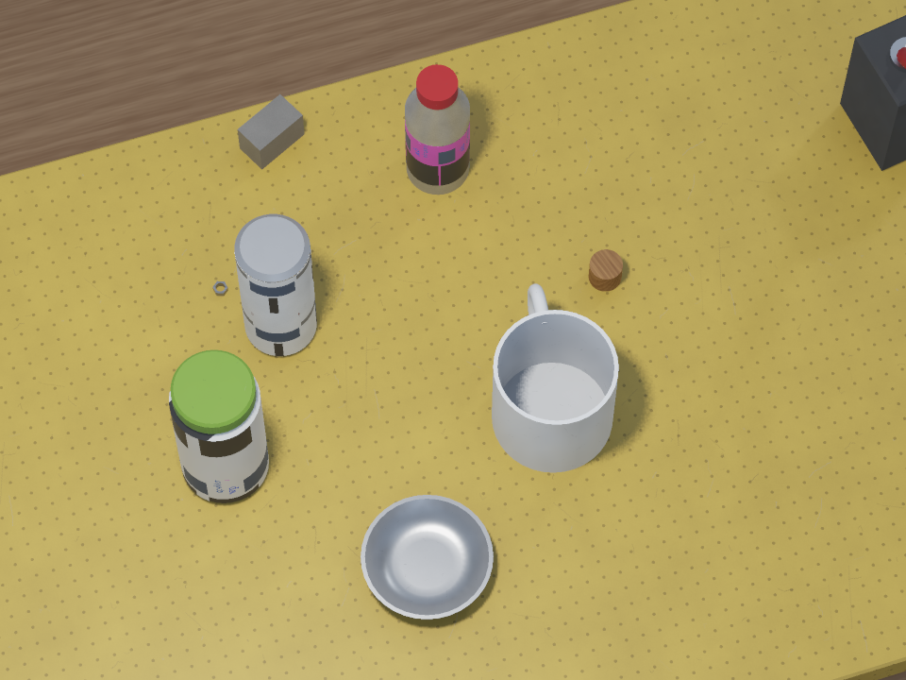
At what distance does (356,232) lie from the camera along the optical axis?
241.9 cm

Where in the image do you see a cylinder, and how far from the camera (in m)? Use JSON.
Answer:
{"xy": [605, 270], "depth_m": 2.384}

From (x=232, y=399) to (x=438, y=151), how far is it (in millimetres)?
276

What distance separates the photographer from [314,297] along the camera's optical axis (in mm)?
2345

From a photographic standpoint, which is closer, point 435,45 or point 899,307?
point 899,307

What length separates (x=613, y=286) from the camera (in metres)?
2.396

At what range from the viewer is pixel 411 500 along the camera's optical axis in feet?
7.581

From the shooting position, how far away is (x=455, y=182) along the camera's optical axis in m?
2.423

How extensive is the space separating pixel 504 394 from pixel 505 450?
86mm

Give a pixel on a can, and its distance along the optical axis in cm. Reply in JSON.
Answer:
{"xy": [276, 284], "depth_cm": 226.3}

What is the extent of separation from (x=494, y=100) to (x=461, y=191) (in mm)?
81

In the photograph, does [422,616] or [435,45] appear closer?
[422,616]

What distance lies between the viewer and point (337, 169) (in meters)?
2.441

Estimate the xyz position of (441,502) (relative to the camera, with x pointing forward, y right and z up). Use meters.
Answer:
(2.312, -0.008, -0.116)

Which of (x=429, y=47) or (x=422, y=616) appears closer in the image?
(x=422, y=616)

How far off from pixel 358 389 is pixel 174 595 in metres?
0.204

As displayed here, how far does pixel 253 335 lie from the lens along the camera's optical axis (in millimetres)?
2358

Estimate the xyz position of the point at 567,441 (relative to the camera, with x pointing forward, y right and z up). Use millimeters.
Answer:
(2289, 81, -71)

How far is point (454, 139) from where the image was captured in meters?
2.360
